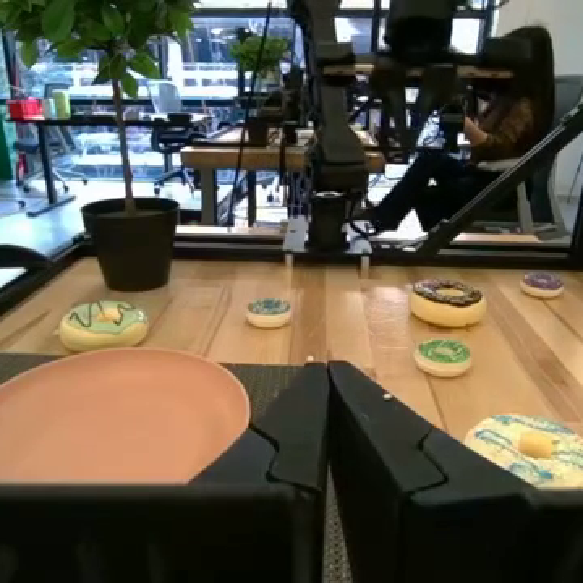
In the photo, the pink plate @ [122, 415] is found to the left of the gripper.
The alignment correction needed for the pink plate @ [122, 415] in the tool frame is 0.131 meters to the left and 0.161 meters down.
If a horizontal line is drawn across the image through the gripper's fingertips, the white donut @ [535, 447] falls below it.
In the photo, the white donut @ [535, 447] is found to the right of the gripper.
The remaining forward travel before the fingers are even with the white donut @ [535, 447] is 0.182 meters.
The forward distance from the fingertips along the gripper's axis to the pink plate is 0.241 meters.
